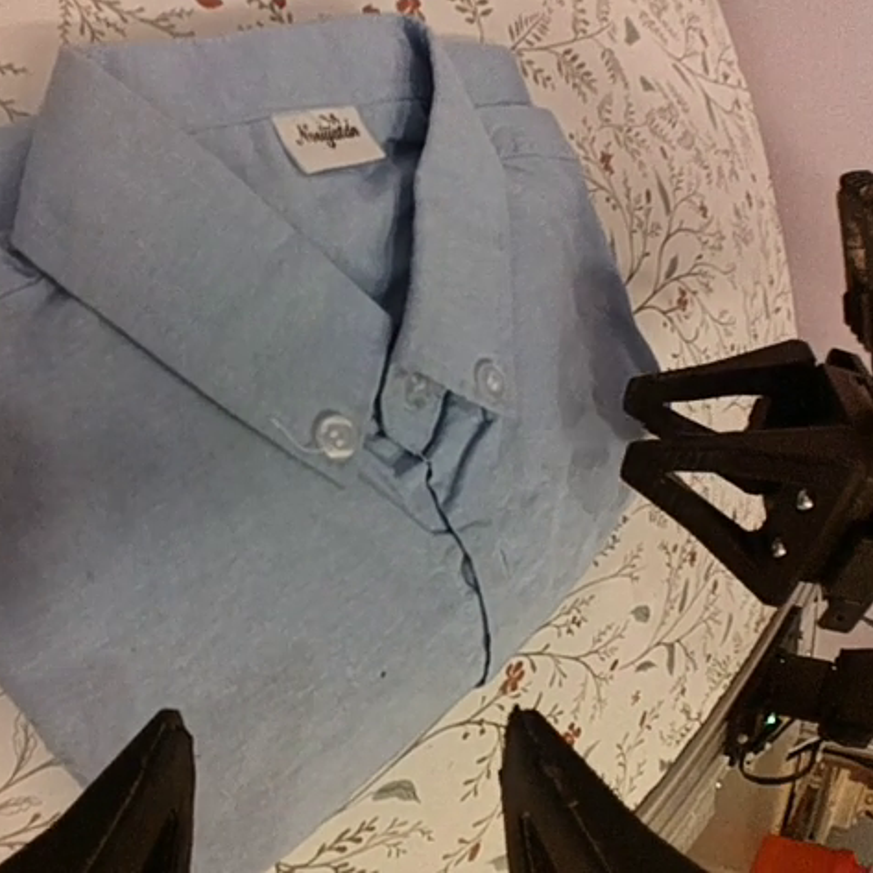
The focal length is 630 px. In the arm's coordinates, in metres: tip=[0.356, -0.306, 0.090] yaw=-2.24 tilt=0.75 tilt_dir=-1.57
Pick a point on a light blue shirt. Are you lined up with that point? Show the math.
Light blue shirt: at (248, 440)
Spot straight below the gripper: (208, 642)
Offset right in the image ≈ 0.012 m
Offset up in the image ≈ 0.048 m
Image right, in the arm's axes = (cos(yaw), sin(yaw)) = (cos(-2.24), sin(-2.24)) = (-0.620, -0.784)
Image up, in the arm's axes = (-sin(yaw), cos(yaw)) = (0.784, -0.620)
Move = offset right * image right + offset up * image up = 0.012 * (-0.620, -0.784) + 0.048 * (0.784, -0.620) = (0.030, -0.039) m
New position = tip + move = (0.356, -0.306) + (0.030, -0.039) = (0.386, -0.345) m
Distance to move = sqrt(0.030^2 + (-0.039)^2) = 0.049 m
Lined up (within 0.02 m)? 0.049 >= 0.02, so no
